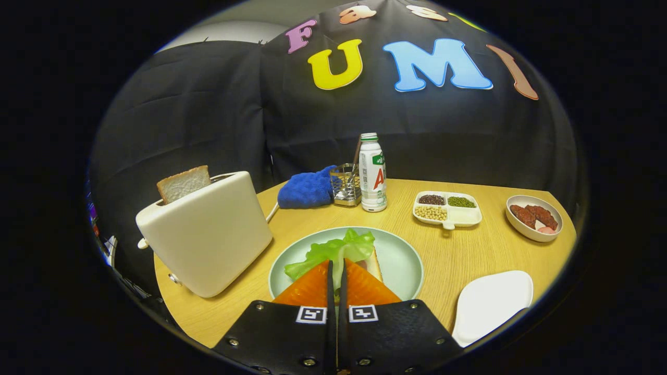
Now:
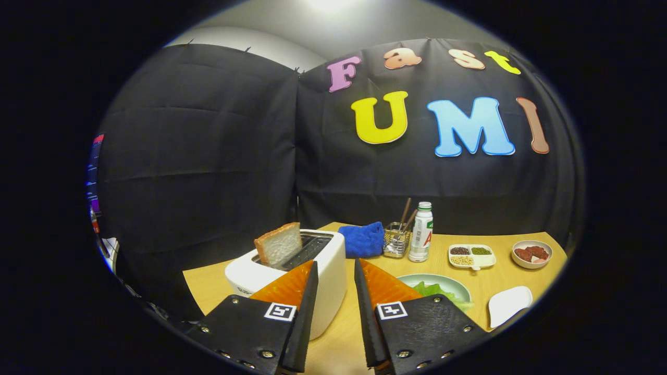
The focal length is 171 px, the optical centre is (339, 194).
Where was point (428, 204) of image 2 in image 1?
[373, 134]
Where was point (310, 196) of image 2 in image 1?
[279, 153]
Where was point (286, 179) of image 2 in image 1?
[255, 140]
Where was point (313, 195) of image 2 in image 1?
[282, 152]
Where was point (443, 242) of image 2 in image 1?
[411, 188]
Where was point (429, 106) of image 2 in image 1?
[385, 47]
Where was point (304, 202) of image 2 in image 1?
[276, 160]
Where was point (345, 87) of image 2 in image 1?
[302, 46]
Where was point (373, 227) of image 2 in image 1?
[325, 171]
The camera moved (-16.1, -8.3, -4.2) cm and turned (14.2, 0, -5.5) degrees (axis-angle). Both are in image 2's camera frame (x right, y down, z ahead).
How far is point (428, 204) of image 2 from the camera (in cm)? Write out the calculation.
In image 1: (373, 134)
Lens distortion: too large to triangulate
Depth ≈ 42.3 cm
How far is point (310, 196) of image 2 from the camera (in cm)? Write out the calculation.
In image 1: (279, 153)
Lens distortion: too large to triangulate
Depth ≈ 102.1 cm
